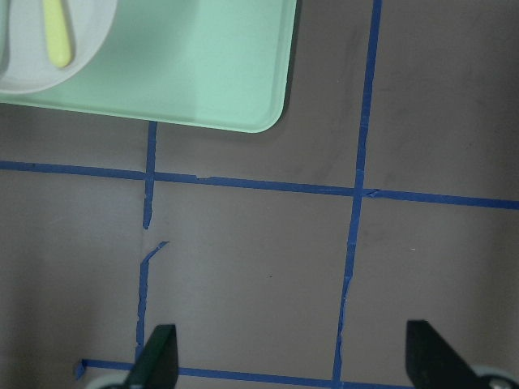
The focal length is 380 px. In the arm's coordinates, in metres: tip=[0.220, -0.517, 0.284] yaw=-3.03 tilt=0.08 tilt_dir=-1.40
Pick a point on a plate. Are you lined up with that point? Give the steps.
Plate: at (27, 72)
Spot straight below the gripper: (275, 238)
Error right in the picture ≈ -0.278 m
Error up in the picture ≈ 0.199 m
Picture right, in the arm's axes = (cos(yaw), sin(yaw)) = (cos(-3.03), sin(-3.03)) = (-0.994, -0.111)
Picture up, in the arm's axes = (-sin(yaw), cos(yaw)) = (0.111, -0.994)
Move = error right × picture right + error up × picture up = -0.278 × (-0.994, -0.111) + 0.199 × (0.111, -0.994) = (0.298, -0.167) m
New position = tip + move = (0.220, -0.517) + (0.298, -0.167) = (0.518, -0.684) m
Length of the move = √(0.298² + (-0.167)²) = 0.342 m
Lined up (within 0.02 m)? 0.342 ≥ 0.02, so no
